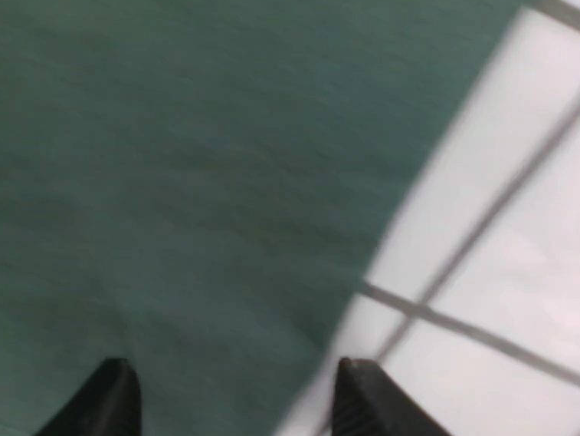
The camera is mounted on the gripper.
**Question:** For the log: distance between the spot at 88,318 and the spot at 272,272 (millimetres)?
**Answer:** 32 millimetres

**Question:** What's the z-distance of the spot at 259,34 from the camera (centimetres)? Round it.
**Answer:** 9 centimetres

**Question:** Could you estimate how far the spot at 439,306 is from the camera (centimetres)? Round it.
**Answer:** 11 centimetres

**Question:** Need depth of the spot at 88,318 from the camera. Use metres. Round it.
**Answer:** 0.11 metres

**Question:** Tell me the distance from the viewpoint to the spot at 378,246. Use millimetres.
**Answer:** 109 millimetres

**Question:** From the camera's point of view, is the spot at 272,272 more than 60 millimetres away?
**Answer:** Yes

